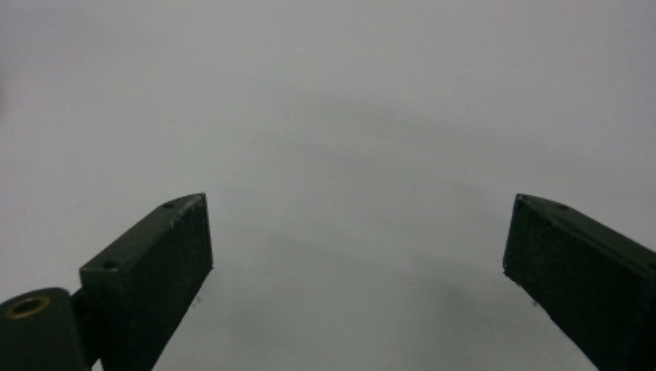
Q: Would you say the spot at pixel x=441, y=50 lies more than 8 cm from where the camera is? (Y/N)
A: Y
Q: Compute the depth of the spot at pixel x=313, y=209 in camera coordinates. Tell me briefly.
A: Its depth is about 12.7 cm.
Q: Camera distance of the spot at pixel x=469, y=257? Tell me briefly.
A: 12.0 cm, roughly.
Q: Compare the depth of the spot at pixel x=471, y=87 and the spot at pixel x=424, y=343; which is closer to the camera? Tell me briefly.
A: It looks like the spot at pixel x=424, y=343 is nearer.
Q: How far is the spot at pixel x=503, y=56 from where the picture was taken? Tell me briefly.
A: Somewhere near 17.7 cm.
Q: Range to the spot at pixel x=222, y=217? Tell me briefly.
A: 12.4 cm, roughly.
